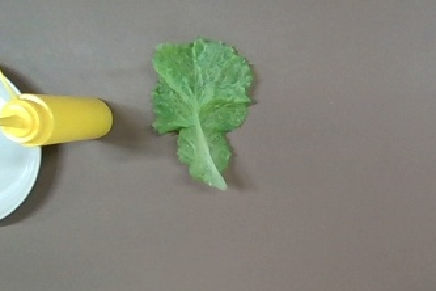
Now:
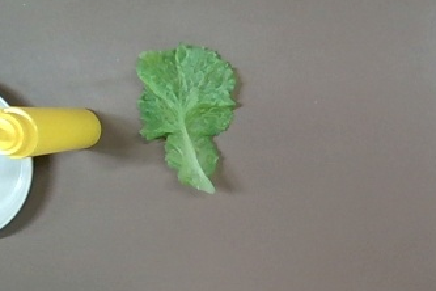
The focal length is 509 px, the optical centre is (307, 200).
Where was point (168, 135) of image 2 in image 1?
[181, 129]
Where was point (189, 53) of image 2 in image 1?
[206, 47]
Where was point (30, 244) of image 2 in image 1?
[34, 233]
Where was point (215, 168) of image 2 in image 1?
[227, 164]
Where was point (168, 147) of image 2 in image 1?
[180, 141]
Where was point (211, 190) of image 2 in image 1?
[223, 187]
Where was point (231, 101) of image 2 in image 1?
[246, 98]
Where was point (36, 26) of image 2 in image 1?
[50, 12]
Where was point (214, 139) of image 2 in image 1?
[227, 135]
